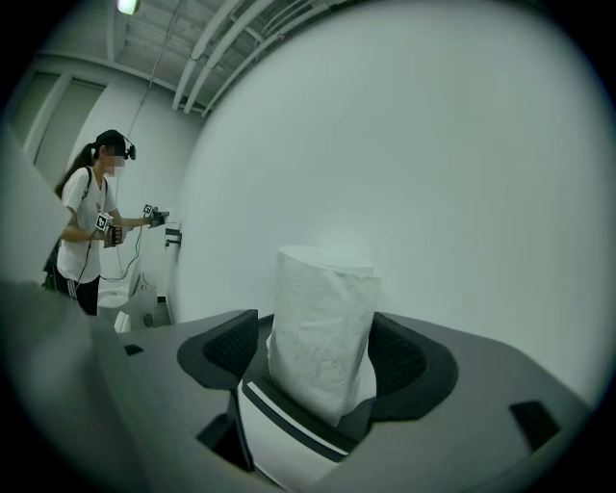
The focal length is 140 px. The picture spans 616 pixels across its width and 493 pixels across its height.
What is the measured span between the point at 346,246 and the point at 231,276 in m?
0.23

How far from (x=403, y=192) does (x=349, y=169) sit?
0.06 m

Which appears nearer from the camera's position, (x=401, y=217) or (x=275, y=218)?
(x=401, y=217)

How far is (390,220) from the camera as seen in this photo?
0.384 ft

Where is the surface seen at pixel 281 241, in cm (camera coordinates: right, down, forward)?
(-3.7, -0.5, 18.9)

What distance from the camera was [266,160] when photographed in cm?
23.8

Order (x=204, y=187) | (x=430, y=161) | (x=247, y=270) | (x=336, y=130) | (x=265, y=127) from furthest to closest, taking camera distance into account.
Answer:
(x=204, y=187) > (x=265, y=127) > (x=247, y=270) > (x=336, y=130) > (x=430, y=161)

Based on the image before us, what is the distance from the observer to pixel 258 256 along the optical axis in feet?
0.71

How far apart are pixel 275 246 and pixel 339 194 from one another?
107 millimetres

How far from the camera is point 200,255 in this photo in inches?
15.90

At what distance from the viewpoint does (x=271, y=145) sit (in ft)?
0.78

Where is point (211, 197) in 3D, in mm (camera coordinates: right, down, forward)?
(-315, -151, 404)

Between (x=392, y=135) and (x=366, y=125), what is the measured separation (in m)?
0.04

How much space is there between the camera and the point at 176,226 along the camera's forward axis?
32.18 inches

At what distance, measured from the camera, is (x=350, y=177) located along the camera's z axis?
0.14 meters

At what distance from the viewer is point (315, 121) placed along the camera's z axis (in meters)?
0.18

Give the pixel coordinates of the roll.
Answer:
(322, 309)

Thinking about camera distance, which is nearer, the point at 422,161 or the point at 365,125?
the point at 422,161
